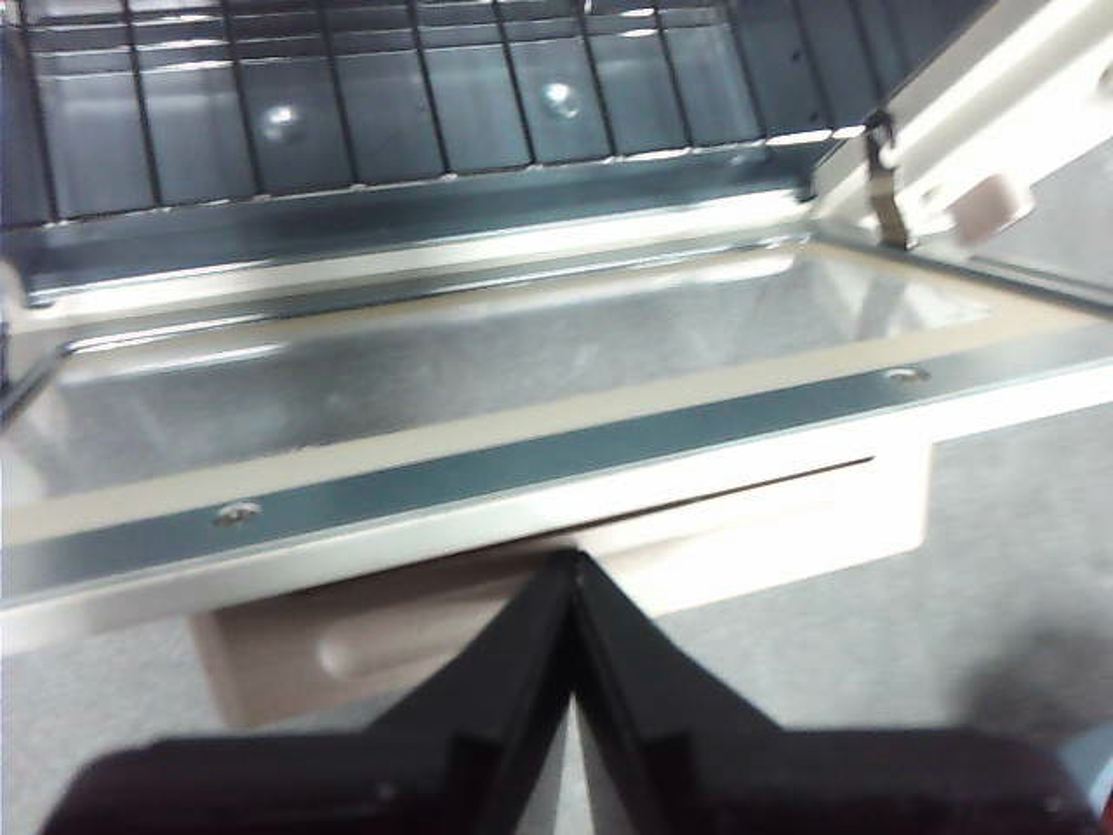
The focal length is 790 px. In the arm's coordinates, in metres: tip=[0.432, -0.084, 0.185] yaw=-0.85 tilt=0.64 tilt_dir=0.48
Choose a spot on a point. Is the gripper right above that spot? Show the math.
Point: at (571, 562)
Where the gripper would land: (502, 618)
Error right in the image ≈ 0.000 m
Error up in the image ≈ 0.007 m
Image right, in the arm's axes = (cos(yaw), sin(yaw)) = (cos(-0.85), sin(-0.85)) = (0.660, -0.751)
Image up, in the arm's axes = (-sin(yaw), cos(yaw)) = (0.751, 0.660)
Move = error right * image right + error up * image up = 0.000 * (0.660, -0.751) + 0.007 * (0.751, 0.660) = (0.005, 0.005) m
Target = tip + move = (0.432, -0.084) + (0.005, 0.005) = (0.437, -0.079) m
Length of the move = sqrt(0.005^2 + 0.005^2) = 0.007 m
Lined up (within 0.02 m)? 0.007 < 0.02, so yes
